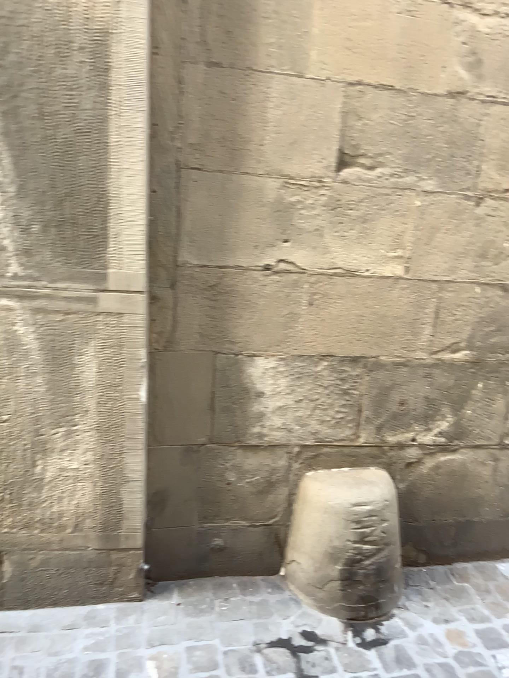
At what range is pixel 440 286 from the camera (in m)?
2.04

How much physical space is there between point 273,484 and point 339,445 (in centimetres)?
29

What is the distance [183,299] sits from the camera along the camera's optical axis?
6.20 ft

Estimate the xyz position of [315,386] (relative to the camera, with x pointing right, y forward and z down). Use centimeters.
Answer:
(22, 205, 18)

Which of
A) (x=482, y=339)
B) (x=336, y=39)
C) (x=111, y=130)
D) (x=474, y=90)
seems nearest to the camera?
(x=111, y=130)

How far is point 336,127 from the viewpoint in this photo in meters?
1.83

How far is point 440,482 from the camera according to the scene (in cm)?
225

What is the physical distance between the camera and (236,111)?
1763 millimetres

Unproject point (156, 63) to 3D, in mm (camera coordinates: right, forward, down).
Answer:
(-295, 1679, -814)

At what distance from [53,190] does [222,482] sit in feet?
3.79

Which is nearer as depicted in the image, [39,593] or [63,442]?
[63,442]

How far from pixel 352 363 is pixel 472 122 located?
3.01 ft

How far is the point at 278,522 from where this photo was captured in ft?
7.11

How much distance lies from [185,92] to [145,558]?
162 centimetres

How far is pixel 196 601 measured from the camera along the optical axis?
2.03 meters

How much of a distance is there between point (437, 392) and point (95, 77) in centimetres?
158

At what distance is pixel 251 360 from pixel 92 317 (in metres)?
0.56

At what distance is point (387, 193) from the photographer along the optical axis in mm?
1919

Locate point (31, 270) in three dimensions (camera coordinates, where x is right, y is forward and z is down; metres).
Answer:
(-0.67, 1.69, -0.20)

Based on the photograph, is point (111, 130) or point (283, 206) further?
point (283, 206)

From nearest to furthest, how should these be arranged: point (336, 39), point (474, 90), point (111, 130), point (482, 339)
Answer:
point (111, 130)
point (336, 39)
point (474, 90)
point (482, 339)

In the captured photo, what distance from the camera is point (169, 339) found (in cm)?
192

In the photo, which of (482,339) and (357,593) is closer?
(357,593)
